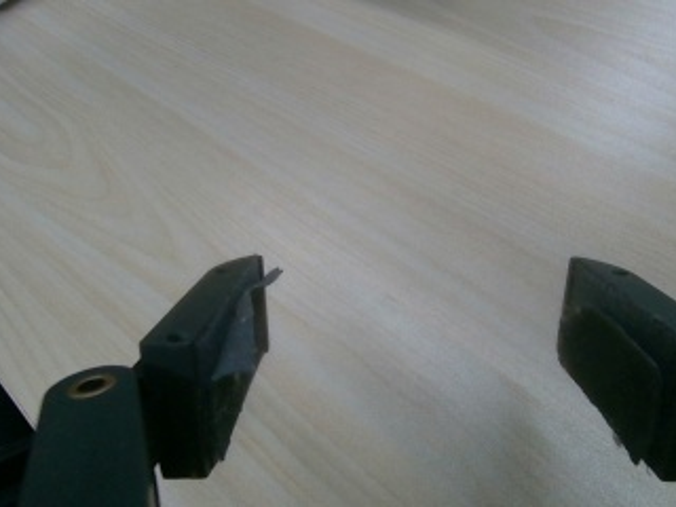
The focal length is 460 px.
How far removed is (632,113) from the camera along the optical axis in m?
0.172

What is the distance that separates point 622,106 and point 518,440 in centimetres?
13.8

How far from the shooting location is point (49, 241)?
182 mm

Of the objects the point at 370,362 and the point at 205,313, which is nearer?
the point at 205,313

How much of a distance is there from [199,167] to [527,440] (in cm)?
15.4

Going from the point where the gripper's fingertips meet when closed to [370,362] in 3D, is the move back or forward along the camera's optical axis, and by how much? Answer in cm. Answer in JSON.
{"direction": "forward", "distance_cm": 2.7}

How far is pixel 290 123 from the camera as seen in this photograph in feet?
0.644

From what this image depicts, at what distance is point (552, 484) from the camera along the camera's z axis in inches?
4.49

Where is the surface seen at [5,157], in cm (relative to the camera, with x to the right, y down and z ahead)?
(-14.6, -4.2, 21.2)

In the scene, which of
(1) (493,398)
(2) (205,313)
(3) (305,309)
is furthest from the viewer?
(3) (305,309)

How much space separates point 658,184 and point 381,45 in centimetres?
13.3

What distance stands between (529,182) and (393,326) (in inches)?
2.91

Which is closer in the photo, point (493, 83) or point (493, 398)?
point (493, 398)

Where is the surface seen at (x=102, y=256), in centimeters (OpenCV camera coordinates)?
(-8.6, 0.1, 17.4)

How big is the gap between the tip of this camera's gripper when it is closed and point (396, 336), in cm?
3.5

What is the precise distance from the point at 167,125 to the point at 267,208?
70mm

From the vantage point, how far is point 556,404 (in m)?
0.124

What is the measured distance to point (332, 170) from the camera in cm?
18.0

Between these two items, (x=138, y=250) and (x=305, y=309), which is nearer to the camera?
(x=305, y=309)

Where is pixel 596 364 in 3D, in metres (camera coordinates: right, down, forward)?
(0.048, 0.021, 0.082)

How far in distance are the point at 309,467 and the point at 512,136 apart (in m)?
0.138

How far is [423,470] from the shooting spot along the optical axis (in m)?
0.121

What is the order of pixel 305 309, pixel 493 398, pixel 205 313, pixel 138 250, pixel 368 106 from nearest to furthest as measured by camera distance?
pixel 205 313, pixel 493 398, pixel 305 309, pixel 138 250, pixel 368 106

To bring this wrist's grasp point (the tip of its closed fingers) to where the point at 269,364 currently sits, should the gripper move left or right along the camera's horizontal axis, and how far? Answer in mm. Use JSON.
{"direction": "left", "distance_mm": 38}

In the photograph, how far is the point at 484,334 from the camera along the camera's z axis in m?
0.137

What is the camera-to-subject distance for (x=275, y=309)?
0.152 metres

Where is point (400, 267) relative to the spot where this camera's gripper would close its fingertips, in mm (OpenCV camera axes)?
(4, -2, 42)
